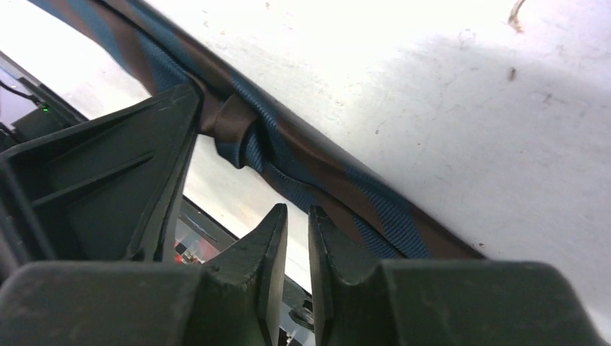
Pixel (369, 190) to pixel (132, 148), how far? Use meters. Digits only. 0.105
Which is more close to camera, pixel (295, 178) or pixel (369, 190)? pixel (369, 190)
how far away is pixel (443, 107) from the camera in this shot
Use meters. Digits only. 0.081
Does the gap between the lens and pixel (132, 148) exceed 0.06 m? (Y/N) Y
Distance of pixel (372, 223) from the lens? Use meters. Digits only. 0.133
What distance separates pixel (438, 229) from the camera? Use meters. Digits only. 0.113
